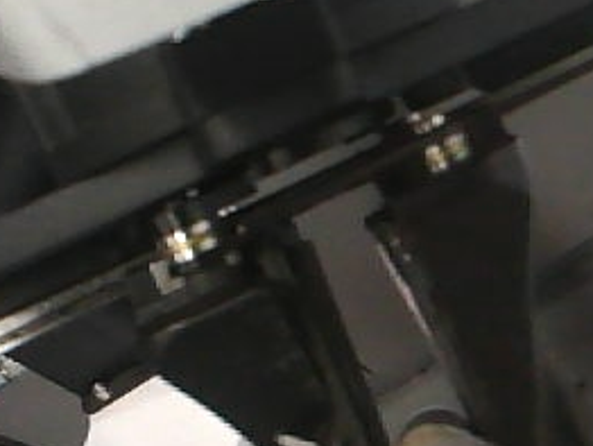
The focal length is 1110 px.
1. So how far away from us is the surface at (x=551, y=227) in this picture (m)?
1.232m
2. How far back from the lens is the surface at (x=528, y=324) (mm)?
173mm
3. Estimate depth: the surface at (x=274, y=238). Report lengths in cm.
16.7cm
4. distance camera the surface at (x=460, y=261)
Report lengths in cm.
16.6cm
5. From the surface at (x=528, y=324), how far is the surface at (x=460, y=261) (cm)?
1.7cm
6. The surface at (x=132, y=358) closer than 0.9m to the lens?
yes
